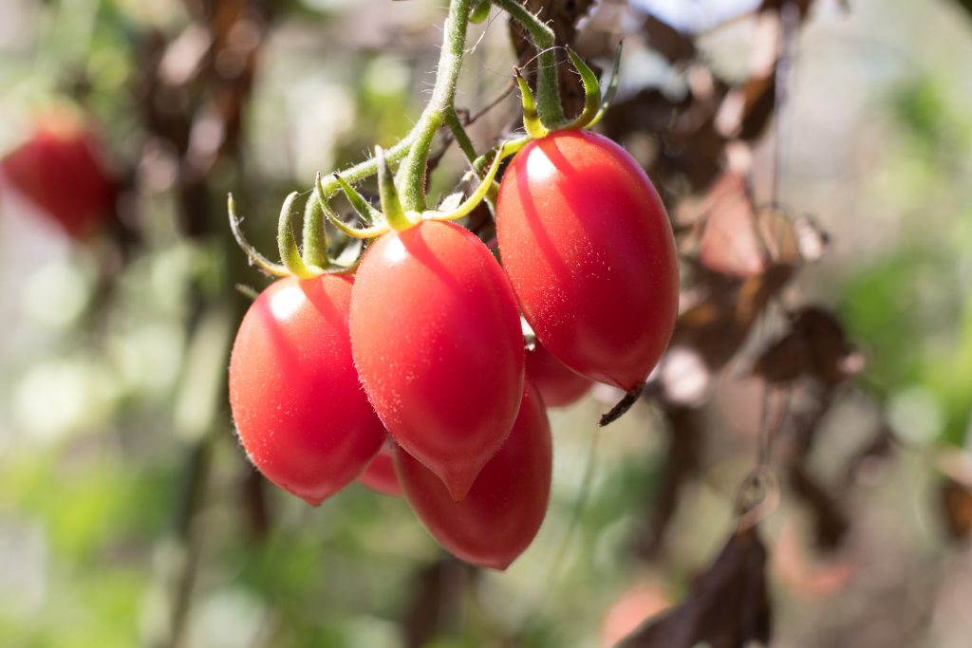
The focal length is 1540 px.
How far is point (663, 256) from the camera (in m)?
0.283
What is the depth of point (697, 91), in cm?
43.6
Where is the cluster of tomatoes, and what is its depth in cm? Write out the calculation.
Location: (462, 348)
Edges: (269, 476), (664, 215)
Size in pixels = sqrt((664 - 269)^2 + (476 - 215)^2) = 473 px
Actual size ≈ 8.7 cm
Depth = focal length * actual size / size in pixels = 1540 * 8.7 / 473 = 28.3 cm
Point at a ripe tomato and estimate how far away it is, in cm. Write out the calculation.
Location: (439, 347)
Edges: (415, 227), (463, 496)
Size in pixels = sqrt((463 - 415)^2 + (496 - 227)^2) = 273 px
Actual size ≈ 4.9 cm
Depth = focal length * actual size / size in pixels = 1540 * 4.9 / 273 = 27.6 cm
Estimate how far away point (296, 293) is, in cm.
29.7
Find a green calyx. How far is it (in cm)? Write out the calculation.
Location: (590, 98)
Edges: (523, 121), (617, 77)
Size in pixels = sqrt((617 - 523)^2 + (121 - 77)^2) = 104 px
Actual size ≈ 2.0 cm
Depth = focal length * actual size / size in pixels = 1540 * 2.0 / 104 = 29.6 cm
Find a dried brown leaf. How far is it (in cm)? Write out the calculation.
Location: (811, 351)
Edges: (754, 364), (850, 342)
Size in pixels = sqrt((850 - 754)^2 + (364 - 342)^2) = 98 px
Actual size ≈ 2.6 cm
Depth = focal length * actual size / size in pixels = 1540 * 2.6 / 98 = 40.9 cm
